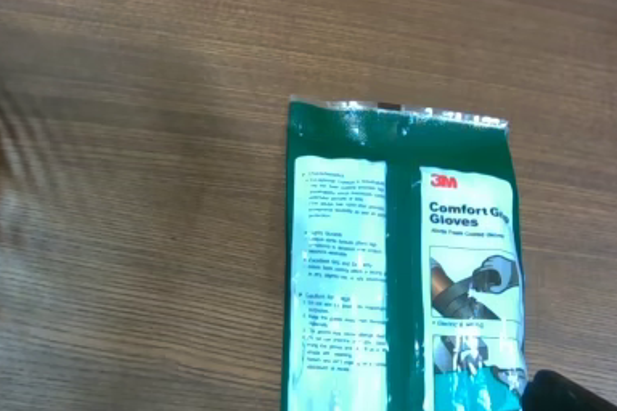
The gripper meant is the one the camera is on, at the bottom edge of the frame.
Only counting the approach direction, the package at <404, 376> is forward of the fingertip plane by 126 mm.
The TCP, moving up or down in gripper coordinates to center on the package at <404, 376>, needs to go 111 mm down.
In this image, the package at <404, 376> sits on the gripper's right.
